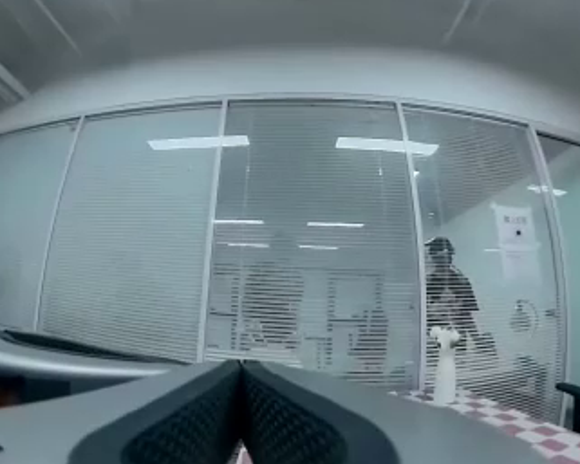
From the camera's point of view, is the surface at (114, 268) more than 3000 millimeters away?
no

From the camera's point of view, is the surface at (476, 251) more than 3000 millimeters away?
no

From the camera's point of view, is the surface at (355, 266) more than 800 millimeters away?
yes

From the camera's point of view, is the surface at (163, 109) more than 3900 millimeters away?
no

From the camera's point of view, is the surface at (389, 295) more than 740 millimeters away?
yes

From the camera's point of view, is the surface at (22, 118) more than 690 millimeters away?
yes

